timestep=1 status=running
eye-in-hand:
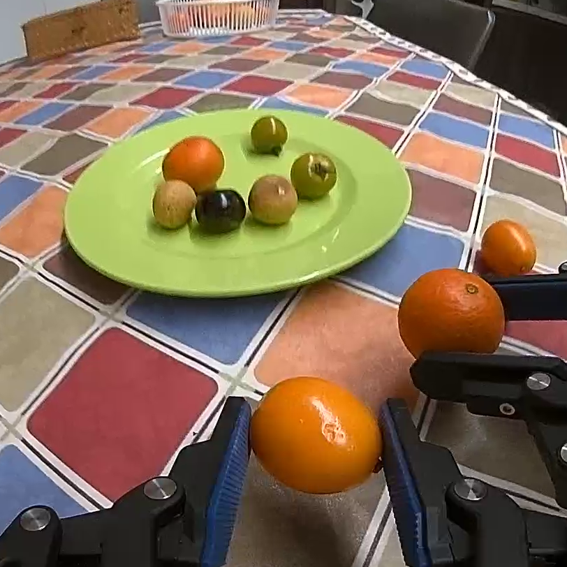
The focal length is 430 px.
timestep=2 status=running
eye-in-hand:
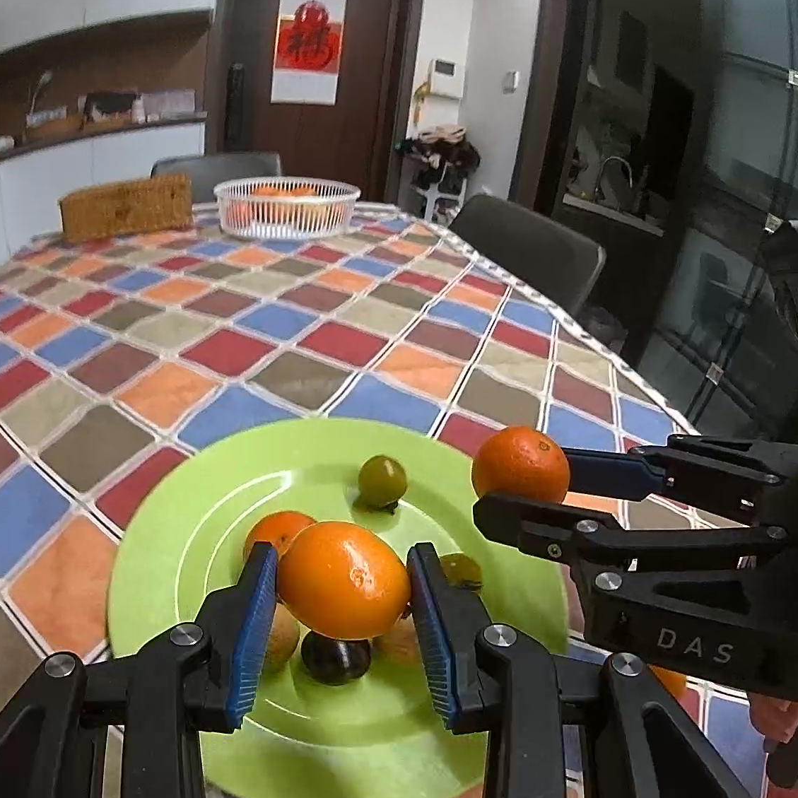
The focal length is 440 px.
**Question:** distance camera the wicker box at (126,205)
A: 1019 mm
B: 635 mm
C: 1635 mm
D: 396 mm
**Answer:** B

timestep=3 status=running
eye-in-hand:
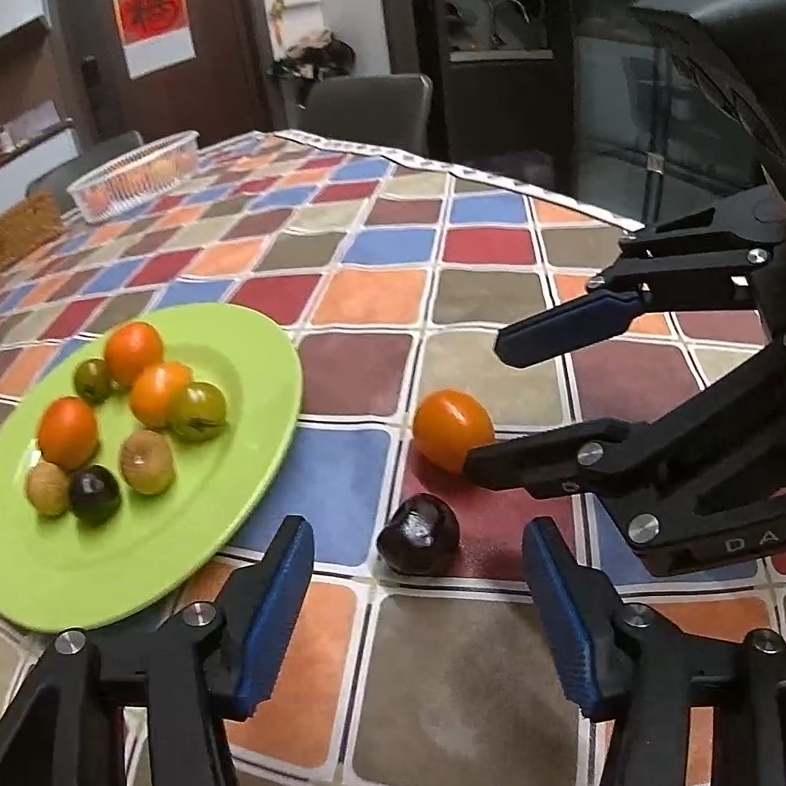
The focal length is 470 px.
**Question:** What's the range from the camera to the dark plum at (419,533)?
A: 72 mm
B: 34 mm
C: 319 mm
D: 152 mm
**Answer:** D

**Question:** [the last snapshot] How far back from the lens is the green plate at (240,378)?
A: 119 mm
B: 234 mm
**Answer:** B

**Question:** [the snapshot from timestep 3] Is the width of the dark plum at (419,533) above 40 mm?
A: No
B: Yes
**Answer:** A

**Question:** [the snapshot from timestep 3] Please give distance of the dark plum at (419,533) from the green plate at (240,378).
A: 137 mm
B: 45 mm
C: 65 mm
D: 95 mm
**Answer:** A

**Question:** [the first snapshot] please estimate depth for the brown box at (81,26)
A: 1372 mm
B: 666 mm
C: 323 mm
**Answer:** B

